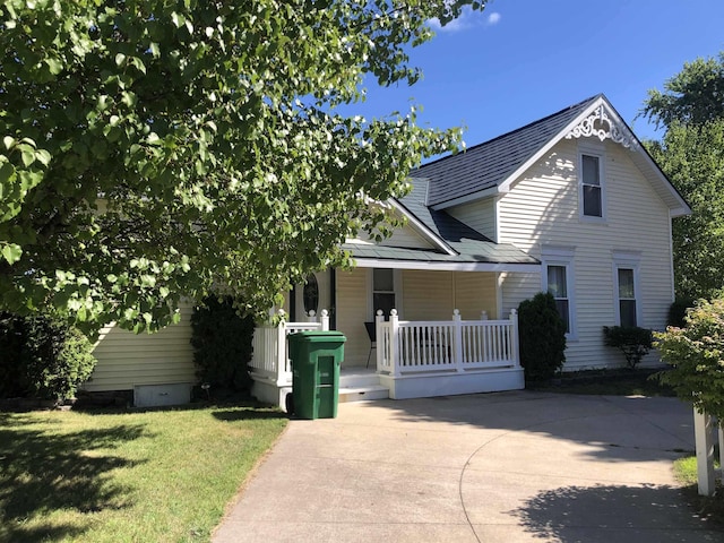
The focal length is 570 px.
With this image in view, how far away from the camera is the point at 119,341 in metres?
10.7

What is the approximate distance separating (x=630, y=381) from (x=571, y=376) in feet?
4.56

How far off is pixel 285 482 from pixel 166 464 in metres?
1.47

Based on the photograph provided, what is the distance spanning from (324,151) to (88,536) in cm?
359

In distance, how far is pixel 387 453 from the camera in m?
6.79

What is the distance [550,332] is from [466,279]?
2.48 meters

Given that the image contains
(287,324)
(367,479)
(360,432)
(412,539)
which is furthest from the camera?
(287,324)

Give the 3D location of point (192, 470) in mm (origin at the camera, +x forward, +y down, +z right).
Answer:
(5902, 2072, -1765)

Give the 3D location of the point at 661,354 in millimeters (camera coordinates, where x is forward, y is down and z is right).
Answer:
(5219, 767, 2761)

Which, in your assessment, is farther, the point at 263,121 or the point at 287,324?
the point at 287,324

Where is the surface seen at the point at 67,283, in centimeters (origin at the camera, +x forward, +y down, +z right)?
(312, 7, -163)

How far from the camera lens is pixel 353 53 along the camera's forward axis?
16.3 ft

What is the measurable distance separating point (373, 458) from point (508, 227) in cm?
874

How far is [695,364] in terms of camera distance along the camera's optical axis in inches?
184

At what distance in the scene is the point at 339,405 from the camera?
9930 mm

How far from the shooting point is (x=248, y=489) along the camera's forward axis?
17.6 ft

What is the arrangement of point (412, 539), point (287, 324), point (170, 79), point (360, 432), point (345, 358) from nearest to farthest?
1. point (170, 79)
2. point (412, 539)
3. point (360, 432)
4. point (287, 324)
5. point (345, 358)

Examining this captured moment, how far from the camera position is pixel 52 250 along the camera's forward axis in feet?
15.5

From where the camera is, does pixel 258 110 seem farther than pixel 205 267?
No

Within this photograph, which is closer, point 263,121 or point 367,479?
point 263,121

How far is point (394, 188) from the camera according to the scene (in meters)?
5.02

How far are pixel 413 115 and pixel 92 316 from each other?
3401 mm

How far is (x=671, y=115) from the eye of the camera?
36.8 metres
